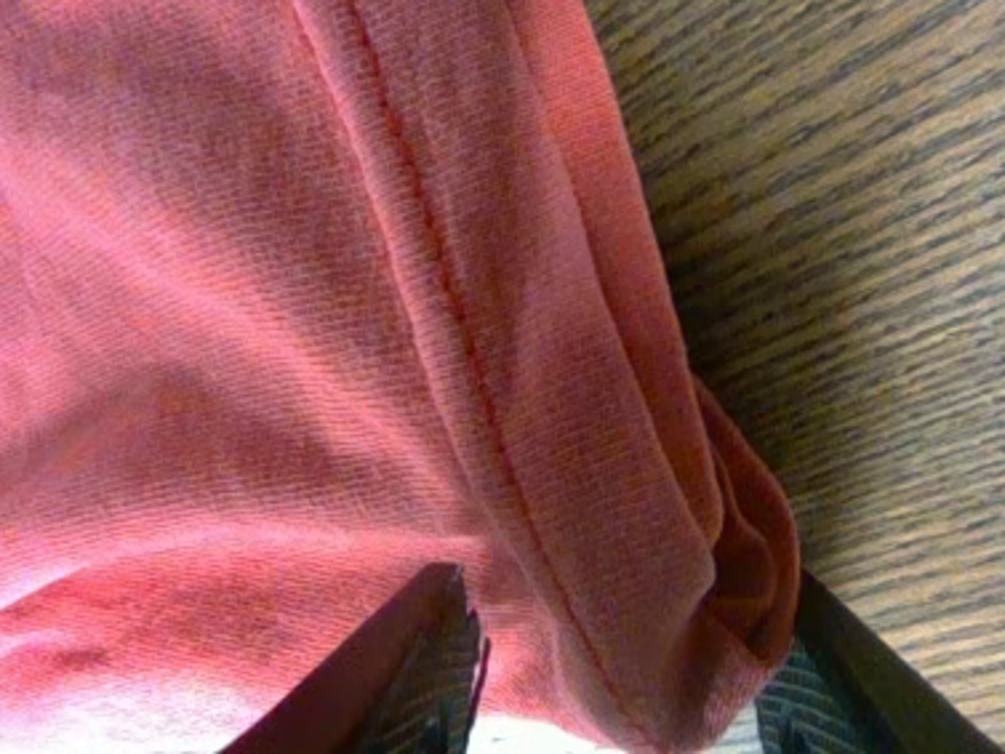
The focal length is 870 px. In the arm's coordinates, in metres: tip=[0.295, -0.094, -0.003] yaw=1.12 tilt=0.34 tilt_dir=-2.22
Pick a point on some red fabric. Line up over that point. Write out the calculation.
Red fabric: at (225, 347)
Spot straight below the gripper: (608, 610)
Error right in the image ≈ -0.045 m
Error up in the image ≈ 0.025 m
Image right, in the arm's axes = (cos(yaw), sin(yaw)) = (cos(1.12), sin(1.12)) = (0.436, 0.900)
Image up, in the arm's axes = (-sin(yaw), cos(yaw)) = (-0.900, 0.436)
Move = error right * image right + error up * image up = -0.045 * (0.436, 0.900) + 0.025 * (-0.900, 0.436) = (-0.042, -0.030) m
New position = tip + move = (0.295, -0.094) + (-0.042, -0.030) = (0.253, -0.124) m
Distance to move = sqrt((-0.042)^2 + (-0.030)^2) = 0.052 m
Lined up to begin with (within 0.02 m)? 0.052 >= 0.02, so no
